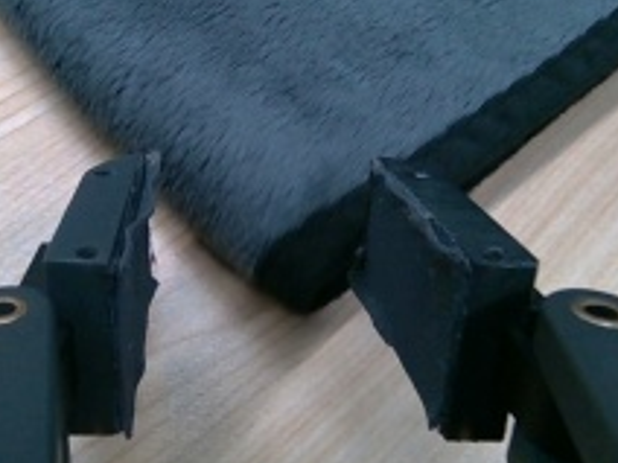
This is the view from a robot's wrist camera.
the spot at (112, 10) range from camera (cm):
13.2
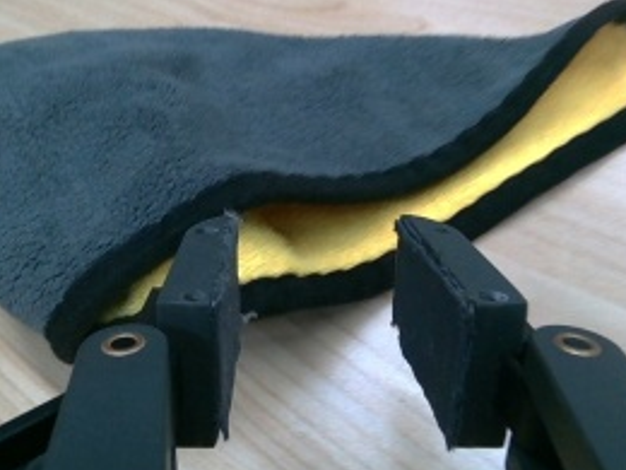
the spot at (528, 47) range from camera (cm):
19.0
